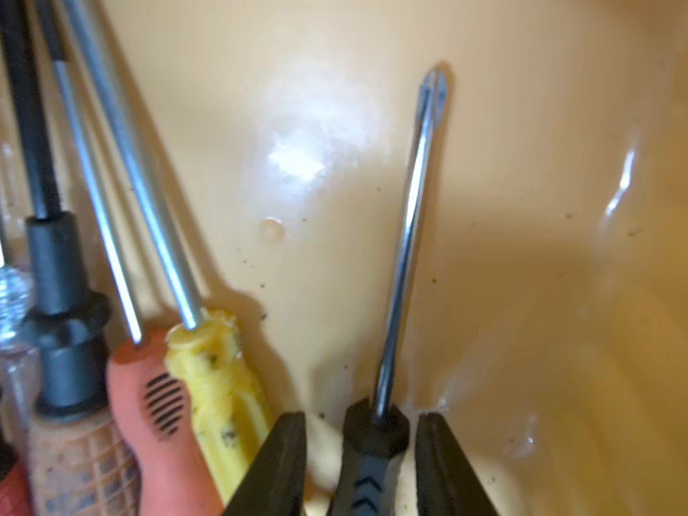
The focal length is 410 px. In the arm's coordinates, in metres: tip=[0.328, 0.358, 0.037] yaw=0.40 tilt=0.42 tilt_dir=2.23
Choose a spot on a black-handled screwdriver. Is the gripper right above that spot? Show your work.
Black-handled screwdriver: pixel (365, 485)
Spot straight below the gripper: (351, 422)
Error right in the image ≈ 0.004 m
Error up in the image ≈ -0.011 m
Image right, in the arm's axes = (cos(yaw), sin(yaw)) = (cos(0.40), sin(0.40)) = (0.921, 0.389)
Image up, in the arm's axes = (-sin(yaw), cos(yaw)) = (-0.389, 0.921)
Move = error right × image right + error up × image up = 0.004 × (0.921, 0.389) + (-0.011) × (-0.389, 0.921) = (0.008, -0.009) m
New position = tip + move = (0.328, 0.358) + (0.008, -0.009) = (0.336, 0.349) m
Length of the move = √(0.008² + (-0.009)²) = 0.012 m
Lined up (within 0.02 m)? 0.012 < 0.02, so yes
